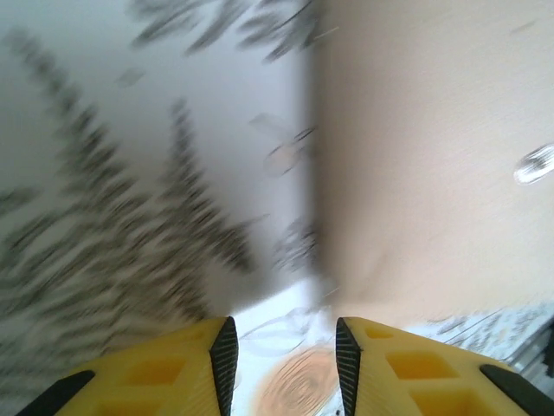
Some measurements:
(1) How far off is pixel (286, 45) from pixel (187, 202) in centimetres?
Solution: 4.5 cm
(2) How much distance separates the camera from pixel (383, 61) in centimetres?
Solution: 9.8 cm
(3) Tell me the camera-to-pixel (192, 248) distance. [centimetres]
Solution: 8.5 cm
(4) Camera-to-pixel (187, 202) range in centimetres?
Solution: 8.0 cm
